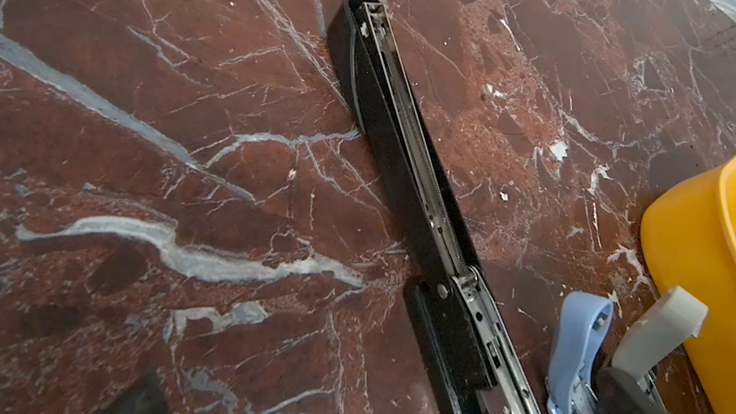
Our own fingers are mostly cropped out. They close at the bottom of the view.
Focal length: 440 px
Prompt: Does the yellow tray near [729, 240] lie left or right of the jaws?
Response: Right.

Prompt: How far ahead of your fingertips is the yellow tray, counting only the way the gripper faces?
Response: 15.4 cm.

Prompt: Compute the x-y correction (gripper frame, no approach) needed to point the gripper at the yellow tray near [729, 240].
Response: 21.9 cm right, 8.0 cm down.

